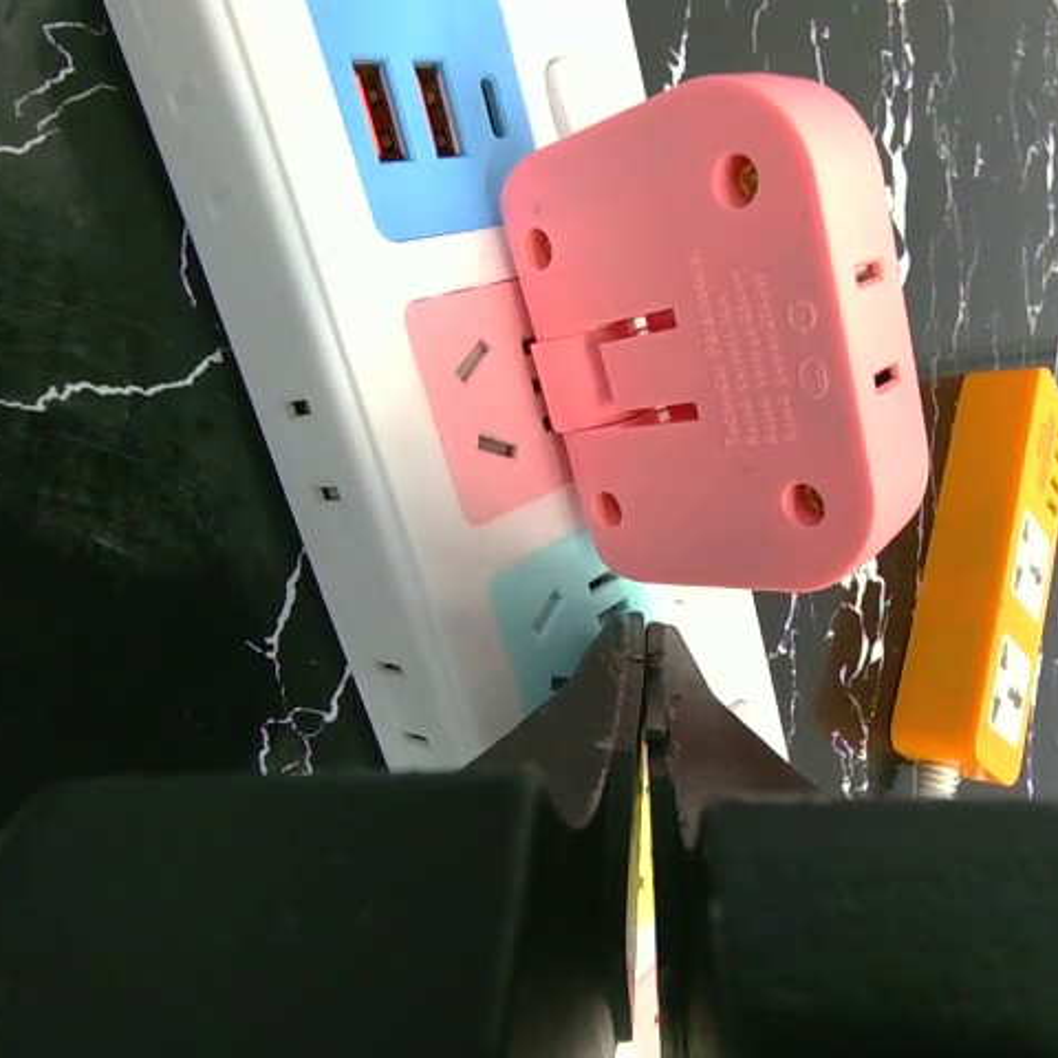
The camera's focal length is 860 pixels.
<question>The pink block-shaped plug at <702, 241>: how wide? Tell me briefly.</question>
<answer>Just about 5.7 centimeters.</answer>
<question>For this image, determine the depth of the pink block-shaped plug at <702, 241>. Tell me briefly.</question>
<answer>Estimated at 11.3 centimeters.</answer>
